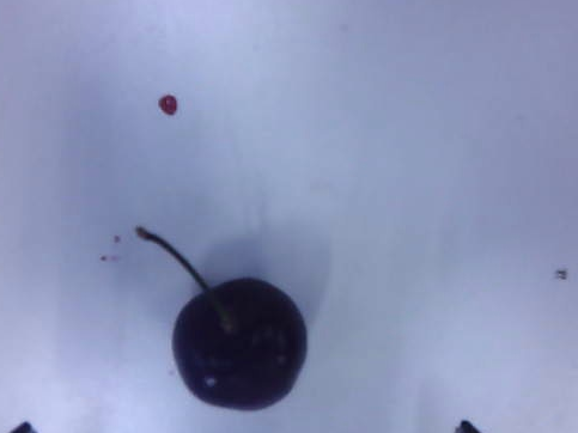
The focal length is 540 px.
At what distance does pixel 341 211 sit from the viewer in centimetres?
13.7

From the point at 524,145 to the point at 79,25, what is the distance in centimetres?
11.2

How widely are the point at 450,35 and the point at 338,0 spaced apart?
0.029 meters

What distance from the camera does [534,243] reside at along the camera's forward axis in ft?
0.463

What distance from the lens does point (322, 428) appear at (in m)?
0.145

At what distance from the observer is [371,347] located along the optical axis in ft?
0.467

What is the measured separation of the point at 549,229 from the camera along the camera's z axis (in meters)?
0.141

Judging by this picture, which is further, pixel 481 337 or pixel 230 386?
pixel 481 337

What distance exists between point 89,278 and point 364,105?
0.080 m

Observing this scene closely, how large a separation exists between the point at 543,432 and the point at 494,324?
0.034 m

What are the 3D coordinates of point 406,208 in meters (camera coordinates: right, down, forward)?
(0.030, -0.002, 0.138)

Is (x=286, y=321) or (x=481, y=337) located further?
(x=481, y=337)

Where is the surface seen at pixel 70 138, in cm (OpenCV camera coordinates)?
(-5.2, -1.9, 13.1)

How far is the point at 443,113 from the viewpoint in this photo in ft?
0.443

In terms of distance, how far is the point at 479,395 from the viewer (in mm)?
146

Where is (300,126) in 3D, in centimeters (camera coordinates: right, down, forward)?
(0.3, -2.2, 13.3)

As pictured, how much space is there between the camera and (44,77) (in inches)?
5.05

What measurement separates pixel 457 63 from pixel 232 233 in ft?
0.229

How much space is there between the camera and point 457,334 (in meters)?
0.143

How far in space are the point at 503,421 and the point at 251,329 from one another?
0.257 feet
